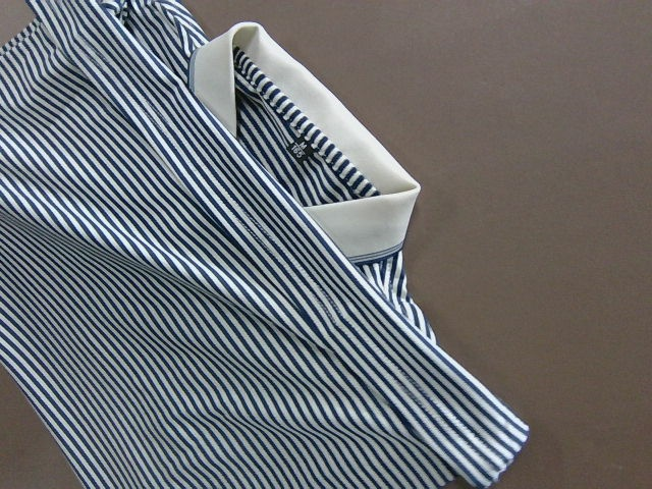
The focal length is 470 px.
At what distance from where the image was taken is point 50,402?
362mm

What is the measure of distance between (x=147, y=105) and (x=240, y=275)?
136 mm

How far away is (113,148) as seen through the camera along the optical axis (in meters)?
0.337

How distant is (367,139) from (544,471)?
223mm

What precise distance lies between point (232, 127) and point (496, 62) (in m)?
0.168

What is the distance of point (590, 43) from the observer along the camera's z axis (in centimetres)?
26.3

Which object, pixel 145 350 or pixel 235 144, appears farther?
pixel 145 350

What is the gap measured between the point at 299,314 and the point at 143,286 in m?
0.117

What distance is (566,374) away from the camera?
0.887 feet

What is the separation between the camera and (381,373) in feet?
0.953

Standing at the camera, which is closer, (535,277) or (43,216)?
(535,277)

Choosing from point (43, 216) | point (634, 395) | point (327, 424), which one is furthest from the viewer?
point (43, 216)

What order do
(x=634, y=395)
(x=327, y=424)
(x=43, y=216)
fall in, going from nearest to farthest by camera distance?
1. (x=634, y=395)
2. (x=327, y=424)
3. (x=43, y=216)

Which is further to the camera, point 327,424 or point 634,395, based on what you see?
point 327,424

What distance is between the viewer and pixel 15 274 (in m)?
0.366

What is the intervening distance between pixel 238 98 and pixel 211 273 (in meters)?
0.118

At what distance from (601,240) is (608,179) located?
34 millimetres

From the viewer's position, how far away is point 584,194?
266 mm

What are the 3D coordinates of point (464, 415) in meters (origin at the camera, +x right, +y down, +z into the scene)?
(0.081, 0.102, 0.280)

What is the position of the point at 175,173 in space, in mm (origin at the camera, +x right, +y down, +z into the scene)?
(-104, -47, 322)

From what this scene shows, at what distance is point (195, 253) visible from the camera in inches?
12.58

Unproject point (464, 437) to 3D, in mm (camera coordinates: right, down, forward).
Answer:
(81, 115, 279)

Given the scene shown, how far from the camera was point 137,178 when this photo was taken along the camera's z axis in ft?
1.093
